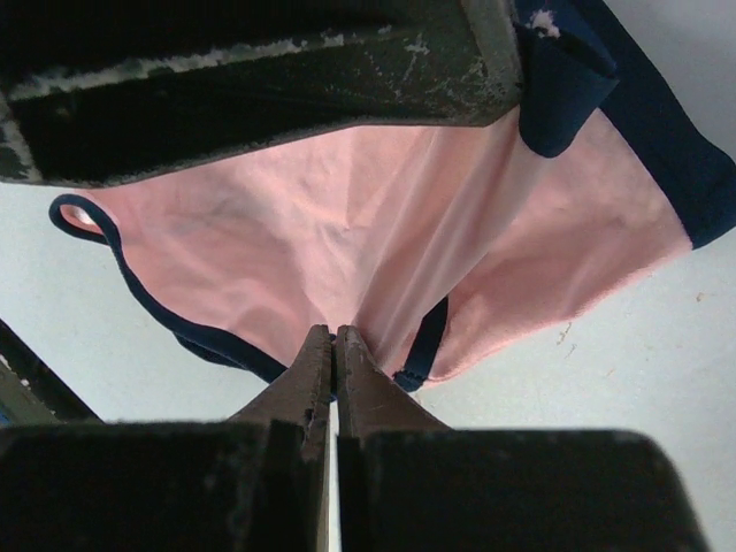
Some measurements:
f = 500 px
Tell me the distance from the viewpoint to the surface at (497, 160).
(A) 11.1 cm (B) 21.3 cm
(A)

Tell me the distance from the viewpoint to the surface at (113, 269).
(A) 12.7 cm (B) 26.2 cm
(B)

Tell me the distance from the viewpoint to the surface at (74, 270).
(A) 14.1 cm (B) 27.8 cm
(B)

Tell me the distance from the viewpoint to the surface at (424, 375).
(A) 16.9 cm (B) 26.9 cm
(A)

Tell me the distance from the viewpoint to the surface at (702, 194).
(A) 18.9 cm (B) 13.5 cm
(B)

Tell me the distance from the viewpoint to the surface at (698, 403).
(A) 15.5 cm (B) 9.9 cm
(A)

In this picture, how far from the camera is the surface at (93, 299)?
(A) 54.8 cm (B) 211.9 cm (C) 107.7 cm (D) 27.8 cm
(D)

